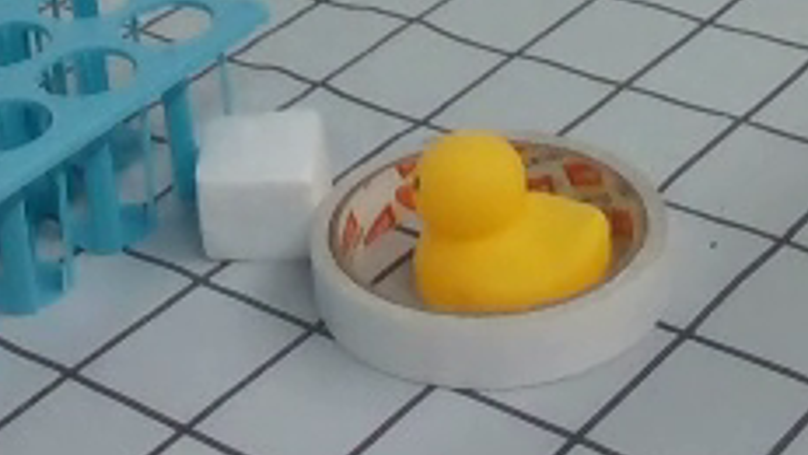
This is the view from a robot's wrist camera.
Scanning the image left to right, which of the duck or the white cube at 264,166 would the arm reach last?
the duck

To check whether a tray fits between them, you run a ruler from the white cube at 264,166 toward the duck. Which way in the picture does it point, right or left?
right

